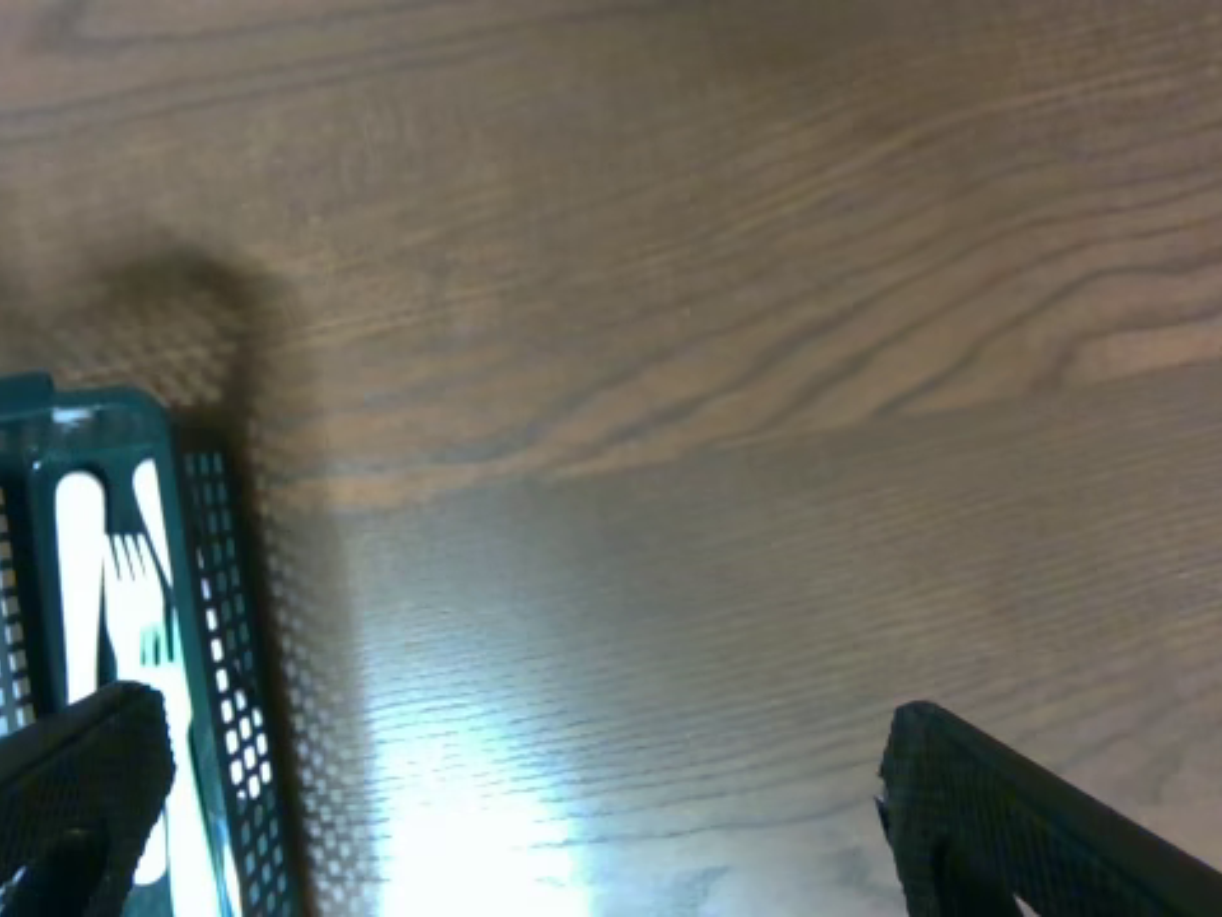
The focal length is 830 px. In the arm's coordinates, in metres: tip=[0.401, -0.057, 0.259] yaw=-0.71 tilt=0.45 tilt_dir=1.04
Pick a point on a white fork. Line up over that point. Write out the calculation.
White fork: pixel (146, 640)
Where the gripper would land: (574, 542)
Offset right in the image ≈ -0.191 m
Offset up in the image ≈ -0.046 m
Image right, in the arm's axes = (cos(yaw), sin(yaw)) = (cos(-0.71), sin(-0.71)) = (0.758, -0.652)
Image up, in the arm's axes = (-sin(yaw), cos(yaw)) = (0.652, 0.758)
Move = offset right × image right + offset up × image up = -0.191 × (0.758, -0.652) + (-0.046) × (0.652, 0.758) = (-0.175, 0.090) m
Target = tip + move = (0.401, -0.057) + (-0.175, 0.090) = (0.226, 0.033) m
Length of the move = √((-0.175)² + 0.090²) = 0.197 m
Lined up to begin with (within 0.02 m)? 0.197 ≥ 0.02, so no
